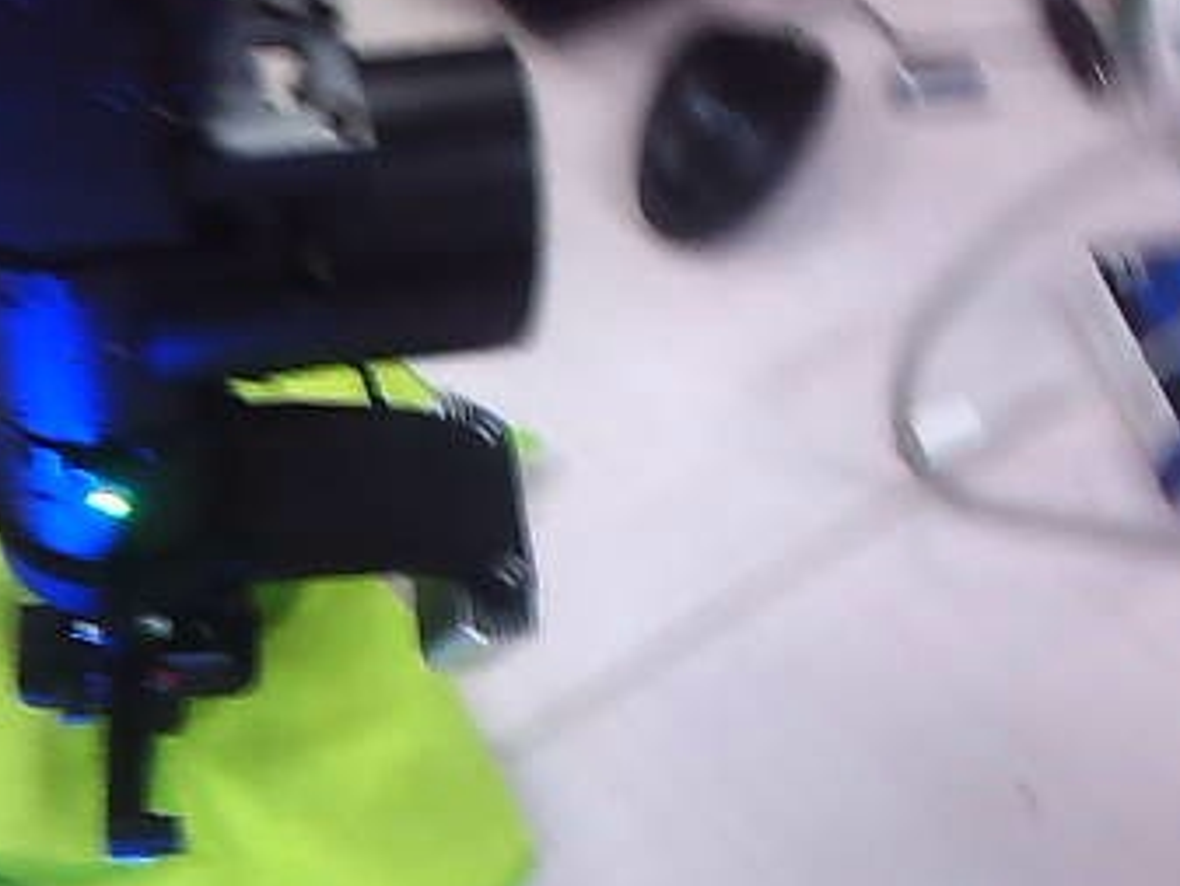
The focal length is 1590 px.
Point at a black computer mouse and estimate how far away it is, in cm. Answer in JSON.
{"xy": [744, 92], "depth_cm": 55.7}
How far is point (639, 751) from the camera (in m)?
0.47
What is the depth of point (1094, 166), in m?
0.59
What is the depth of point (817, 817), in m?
0.46
